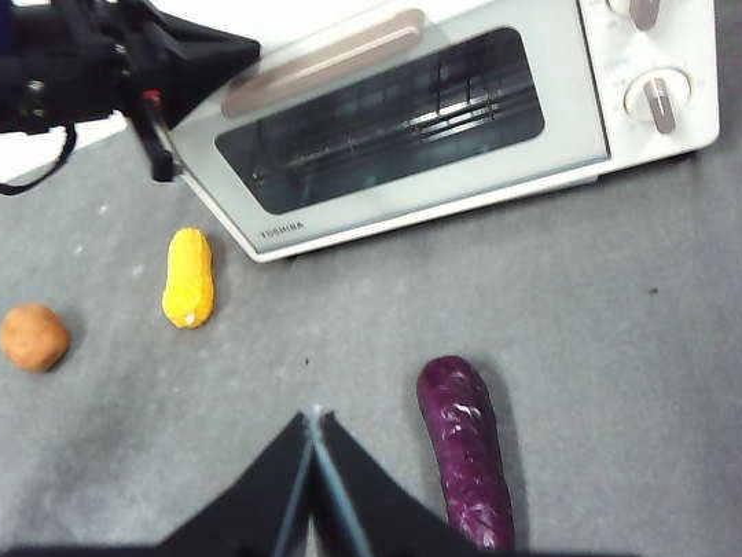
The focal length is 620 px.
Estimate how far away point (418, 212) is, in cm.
48.1
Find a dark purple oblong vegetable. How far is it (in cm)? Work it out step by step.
Location: (466, 449)
Endpoints: (437, 463), (498, 447)
Size in pixels = √((498 − 437)² + (463 − 447)²) = 63 px
Real size ≈ 3.5 cm
Distance from the camera = focal length × real size ÷ size in pixels = 620 × 3.5 ÷ 63 = 34.4 cm
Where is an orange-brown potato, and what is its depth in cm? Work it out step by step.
Location: (35, 336)
Endpoints: (8, 311), (59, 362)
Size in pixels = √((59 − 8)² + (362 − 311)²) = 72 px
Real size ≈ 7.3 cm
Distance from the camera = focal length × real size ÷ size in pixels = 620 × 7.3 ÷ 72 = 62.9 cm
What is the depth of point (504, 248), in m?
0.463
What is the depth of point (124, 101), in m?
0.360
